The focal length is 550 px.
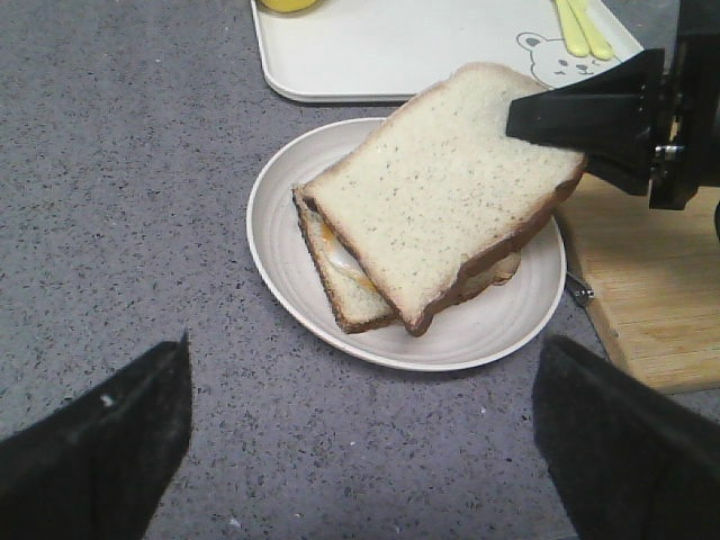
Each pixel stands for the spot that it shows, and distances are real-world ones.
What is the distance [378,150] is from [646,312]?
193 mm

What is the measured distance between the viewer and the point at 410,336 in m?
0.32

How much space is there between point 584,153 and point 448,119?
0.07m

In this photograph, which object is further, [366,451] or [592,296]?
[592,296]

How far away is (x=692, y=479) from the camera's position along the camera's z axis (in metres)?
0.07

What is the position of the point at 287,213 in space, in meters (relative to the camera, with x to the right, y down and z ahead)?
(-0.048, -0.021, 0.359)

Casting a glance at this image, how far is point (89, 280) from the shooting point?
31.2 centimetres

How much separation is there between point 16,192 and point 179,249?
0.355 ft

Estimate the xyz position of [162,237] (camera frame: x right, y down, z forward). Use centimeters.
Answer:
(-12.1, -0.4, 33.8)

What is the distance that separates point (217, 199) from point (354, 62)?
0.20 m

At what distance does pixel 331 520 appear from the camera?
10.02 inches

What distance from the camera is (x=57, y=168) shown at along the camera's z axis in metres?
0.36

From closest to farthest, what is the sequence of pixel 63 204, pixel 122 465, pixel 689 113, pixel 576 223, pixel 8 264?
pixel 122 465, pixel 689 113, pixel 8 264, pixel 63 204, pixel 576 223

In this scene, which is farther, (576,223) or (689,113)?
(576,223)

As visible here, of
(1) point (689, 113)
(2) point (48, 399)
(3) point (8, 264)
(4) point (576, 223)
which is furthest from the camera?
(4) point (576, 223)

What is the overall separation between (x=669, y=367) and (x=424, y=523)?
0.556 feet

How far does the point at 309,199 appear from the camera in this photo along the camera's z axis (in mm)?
325

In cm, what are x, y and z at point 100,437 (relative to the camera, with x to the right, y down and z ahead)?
(-3.3, 2.5, 7.1)

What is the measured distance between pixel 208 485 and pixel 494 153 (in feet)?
0.71

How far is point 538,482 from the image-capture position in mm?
280

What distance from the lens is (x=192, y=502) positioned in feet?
0.82

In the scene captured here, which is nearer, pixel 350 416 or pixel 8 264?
pixel 350 416

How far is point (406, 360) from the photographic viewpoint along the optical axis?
0.978 ft
